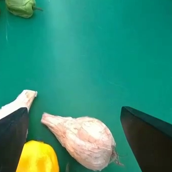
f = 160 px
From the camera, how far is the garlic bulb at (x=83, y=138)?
13.3 cm.

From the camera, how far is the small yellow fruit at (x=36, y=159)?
11.8 cm.

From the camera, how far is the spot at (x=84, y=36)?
21.4 cm.

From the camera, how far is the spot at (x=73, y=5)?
23.0 cm.

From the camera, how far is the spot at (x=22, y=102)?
14.9 cm.

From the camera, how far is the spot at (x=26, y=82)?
18.1 cm.

